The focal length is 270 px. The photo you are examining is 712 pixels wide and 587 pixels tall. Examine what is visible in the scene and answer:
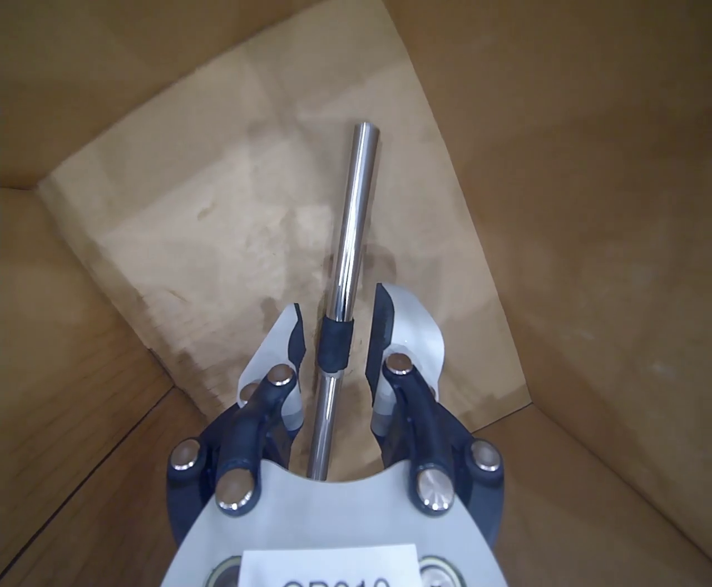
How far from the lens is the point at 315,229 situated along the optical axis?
0.171 m

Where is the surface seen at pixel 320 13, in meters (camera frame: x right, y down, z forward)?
(-0.015, -0.164, 0.141)

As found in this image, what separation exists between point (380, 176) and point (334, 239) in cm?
5.0

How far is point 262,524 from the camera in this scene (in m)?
0.061

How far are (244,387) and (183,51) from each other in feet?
0.561

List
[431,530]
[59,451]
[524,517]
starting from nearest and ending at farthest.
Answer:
[431,530]
[59,451]
[524,517]

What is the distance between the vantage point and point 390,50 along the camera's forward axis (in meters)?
0.149

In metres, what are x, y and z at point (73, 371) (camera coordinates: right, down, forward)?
(-0.138, 0.037, 0.129)

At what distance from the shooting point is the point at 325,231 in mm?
172

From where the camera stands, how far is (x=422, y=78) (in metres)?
0.144

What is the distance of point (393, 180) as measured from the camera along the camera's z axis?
0.166 metres

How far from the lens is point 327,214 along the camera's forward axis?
16.9 centimetres

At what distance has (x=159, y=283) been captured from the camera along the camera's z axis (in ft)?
0.566

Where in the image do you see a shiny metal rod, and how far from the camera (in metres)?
[356, 212], 0.152 metres

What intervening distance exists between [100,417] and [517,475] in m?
0.248

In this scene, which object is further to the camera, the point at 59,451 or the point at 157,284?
the point at 157,284

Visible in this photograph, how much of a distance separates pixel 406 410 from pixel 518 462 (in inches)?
6.45

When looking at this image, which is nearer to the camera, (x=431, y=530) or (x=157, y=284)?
(x=431, y=530)
